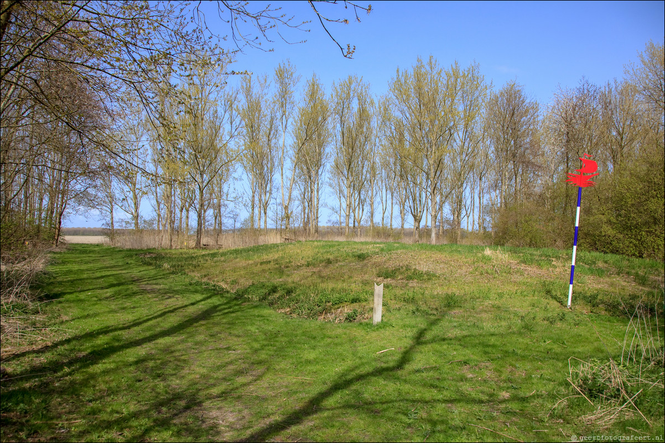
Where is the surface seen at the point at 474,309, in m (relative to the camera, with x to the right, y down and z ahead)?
(3.32, 2.07, 8.13)

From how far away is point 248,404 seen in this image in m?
4.40

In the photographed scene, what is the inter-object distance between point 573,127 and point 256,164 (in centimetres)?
2592

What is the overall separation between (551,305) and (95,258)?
822 inches

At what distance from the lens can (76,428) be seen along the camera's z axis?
3.52 m

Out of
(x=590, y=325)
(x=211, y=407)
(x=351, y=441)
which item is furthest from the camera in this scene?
(x=590, y=325)

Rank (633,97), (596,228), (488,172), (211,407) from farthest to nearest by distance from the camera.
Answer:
(488,172) → (633,97) → (596,228) → (211,407)

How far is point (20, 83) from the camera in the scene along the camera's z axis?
7816mm

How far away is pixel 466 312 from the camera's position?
797cm

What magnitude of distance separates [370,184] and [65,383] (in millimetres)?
32732

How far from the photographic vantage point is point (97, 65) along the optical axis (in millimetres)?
5629

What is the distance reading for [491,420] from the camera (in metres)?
3.94

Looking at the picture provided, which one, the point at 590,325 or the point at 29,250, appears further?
the point at 29,250

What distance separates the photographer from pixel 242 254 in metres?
18.8

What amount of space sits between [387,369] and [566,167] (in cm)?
2063

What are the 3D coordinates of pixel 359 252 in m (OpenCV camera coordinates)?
(1.23, 1.40, 15.55)

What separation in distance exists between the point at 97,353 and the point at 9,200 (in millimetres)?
7361

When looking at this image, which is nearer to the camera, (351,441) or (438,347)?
(351,441)

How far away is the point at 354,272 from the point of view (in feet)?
41.7

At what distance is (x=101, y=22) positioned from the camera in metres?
5.16

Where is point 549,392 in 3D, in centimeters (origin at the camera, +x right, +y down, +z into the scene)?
(279, 220, 447)

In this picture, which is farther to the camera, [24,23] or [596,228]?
[596,228]

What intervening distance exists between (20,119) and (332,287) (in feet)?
28.8
